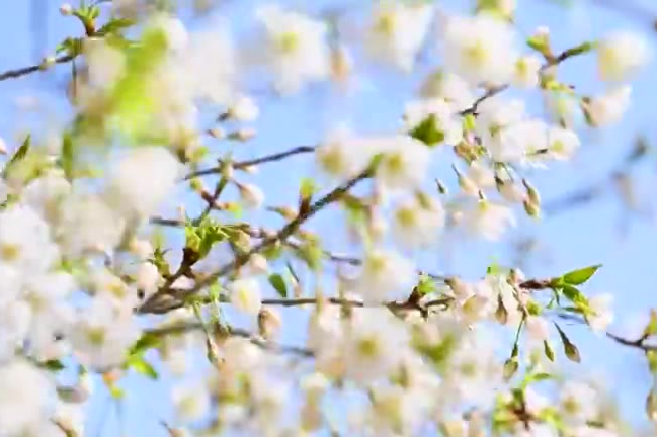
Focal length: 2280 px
nearer to lens (the spot at pixel (505,417) / the spot at pixel (399,163)) = spot at pixel (399,163)
the spot at pixel (478,137)/the spot at pixel (32,283) farther from lens = spot at pixel (478,137)
lens-to-white blossom at (480,49) distance (cm) = 85.1
straight-line distance the white blossom at (480,49) to the spot at pixel (505,417) (cm) = 24.1
